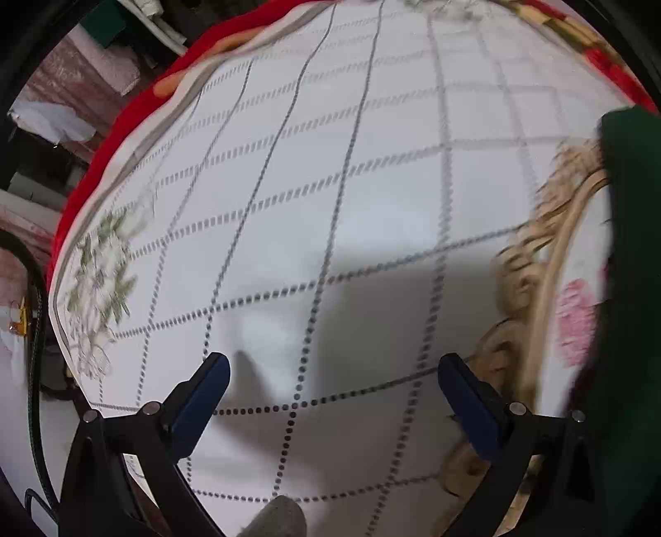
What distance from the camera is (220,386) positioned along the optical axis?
9.2 cm

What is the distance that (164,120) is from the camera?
173mm

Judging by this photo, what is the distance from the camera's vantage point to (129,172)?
6.88 inches

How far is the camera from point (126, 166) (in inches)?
6.81
